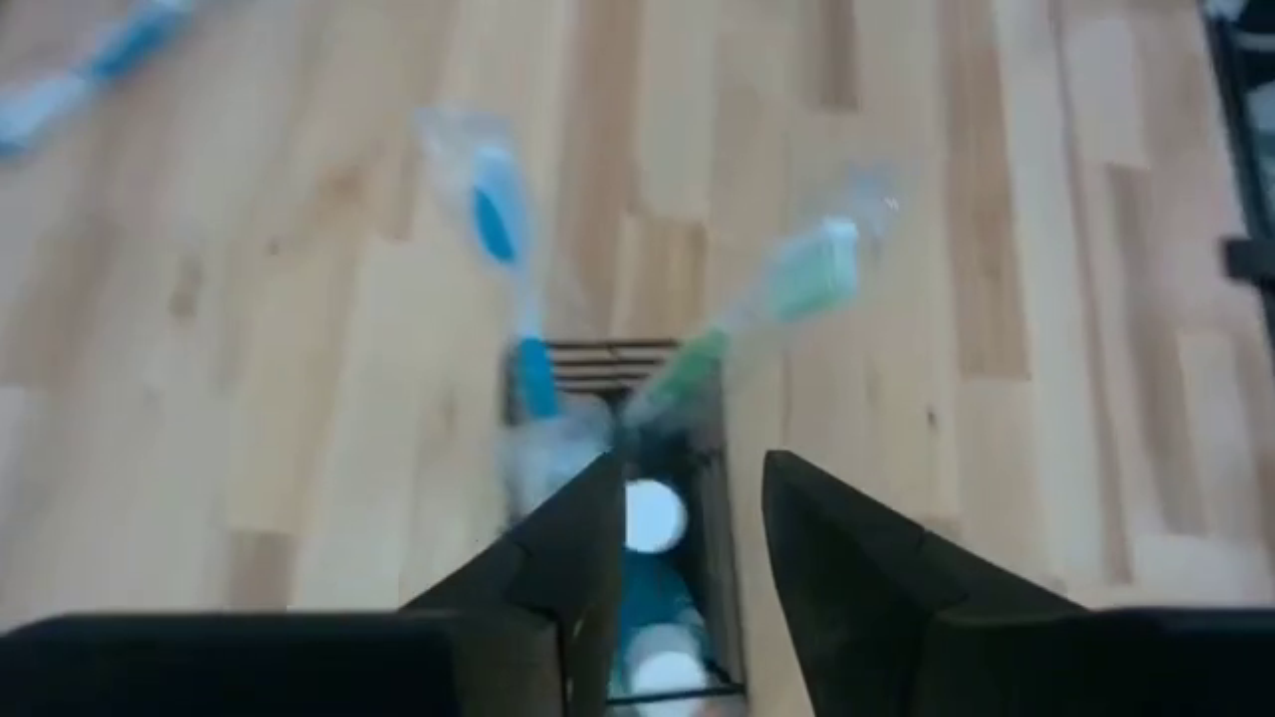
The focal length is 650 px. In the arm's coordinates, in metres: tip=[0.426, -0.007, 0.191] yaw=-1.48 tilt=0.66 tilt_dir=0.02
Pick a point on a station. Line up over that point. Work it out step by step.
Station: pixel (642, 522)
Where the gripper would land: (658, 521)
Offset right in the image ~ -0.005 m
Offset up in the image ~ -0.001 m
Image right, in the arm's axes = (cos(yaw), sin(yaw)) = (cos(-1.48), sin(-1.48)) = (0.091, -0.996)
Image up, in the arm's axes = (-sin(yaw), cos(yaw)) = (0.996, 0.091)
Move = offset right * image right + offset up * image up = -0.005 * (0.091, -0.996) + (-0.001) * (0.996, 0.091) = (-0.001, 0.005) m
Goal = tip + move = (0.426, -0.007) + (-0.001, 0.005) = (0.425, -0.002) m
Distance to move = sqrt((-0.001)**2 + 0.005**2) = 0.005 m
Lined up already (within 0.02 m)? 0.005 < 0.02, so yes
